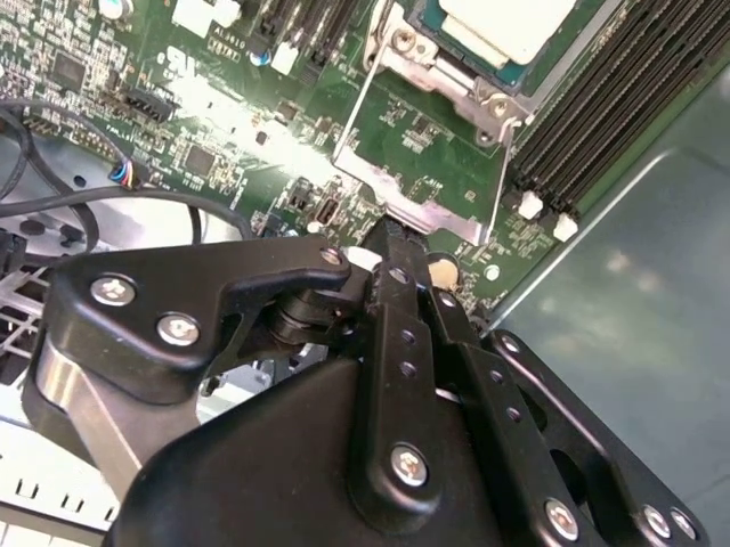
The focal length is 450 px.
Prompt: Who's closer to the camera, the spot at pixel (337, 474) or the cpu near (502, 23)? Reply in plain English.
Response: Of the spot at pixel (337, 474) and the cpu near (502, 23), nearest the camera position is the spot at pixel (337, 474).

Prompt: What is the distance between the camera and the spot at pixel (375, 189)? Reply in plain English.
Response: Along the camera's viewing axis, the spot at pixel (375, 189) is 198mm out.

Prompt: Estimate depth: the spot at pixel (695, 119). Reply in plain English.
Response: As far as I can tell, the spot at pixel (695, 119) is 180mm from the camera.

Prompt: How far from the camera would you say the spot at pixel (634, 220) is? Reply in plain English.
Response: The camera depth at the spot at pixel (634, 220) is 186mm.

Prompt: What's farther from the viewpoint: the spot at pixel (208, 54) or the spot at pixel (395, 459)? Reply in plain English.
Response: Of the spot at pixel (208, 54) and the spot at pixel (395, 459), the camera is farther from the spot at pixel (208, 54).

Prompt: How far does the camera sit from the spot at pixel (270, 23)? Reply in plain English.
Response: Looking through the camera, the spot at pixel (270, 23) is about 159mm away.

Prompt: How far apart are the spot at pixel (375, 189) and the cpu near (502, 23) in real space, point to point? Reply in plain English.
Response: From the spot at pixel (375, 189) to the cpu near (502, 23) it is 79mm.

